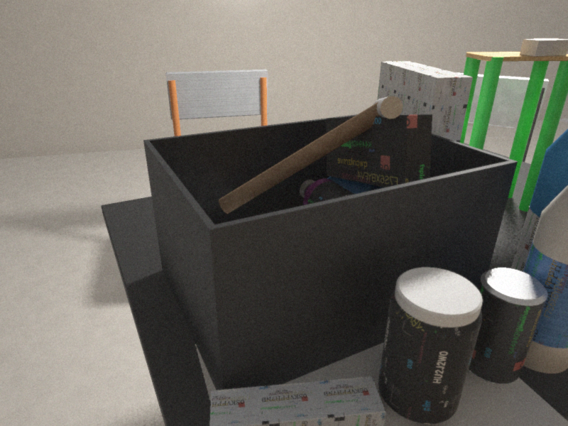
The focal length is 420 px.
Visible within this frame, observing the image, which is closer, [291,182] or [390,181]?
[390,181]

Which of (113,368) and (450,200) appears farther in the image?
(113,368)

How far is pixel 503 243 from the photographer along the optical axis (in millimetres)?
778

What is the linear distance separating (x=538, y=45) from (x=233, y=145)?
0.58 metres

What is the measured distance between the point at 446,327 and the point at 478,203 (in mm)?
204

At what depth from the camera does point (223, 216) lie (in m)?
0.69

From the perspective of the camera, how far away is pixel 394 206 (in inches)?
17.63

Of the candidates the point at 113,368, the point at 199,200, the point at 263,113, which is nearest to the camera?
the point at 199,200

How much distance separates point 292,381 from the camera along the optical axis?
483 millimetres

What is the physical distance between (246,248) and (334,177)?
13.07 inches

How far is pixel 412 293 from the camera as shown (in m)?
0.40

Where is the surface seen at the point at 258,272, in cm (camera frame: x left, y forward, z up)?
(2.5, 39.7, -5.7)

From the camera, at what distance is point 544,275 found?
1.510ft

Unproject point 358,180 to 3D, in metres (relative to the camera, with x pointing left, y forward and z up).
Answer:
(-0.108, 0.603, 0.047)

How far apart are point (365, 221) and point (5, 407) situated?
1359 mm

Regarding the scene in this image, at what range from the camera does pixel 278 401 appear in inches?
16.37

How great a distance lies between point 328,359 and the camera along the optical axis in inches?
19.74

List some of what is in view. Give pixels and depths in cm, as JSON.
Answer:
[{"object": "hammer", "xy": [312, 153], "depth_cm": 57.1}, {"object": "can", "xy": [506, 324], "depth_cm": 44.2}, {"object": "jar", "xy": [429, 343], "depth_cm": 38.5}, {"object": "box", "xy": [544, 47], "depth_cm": 75.3}]
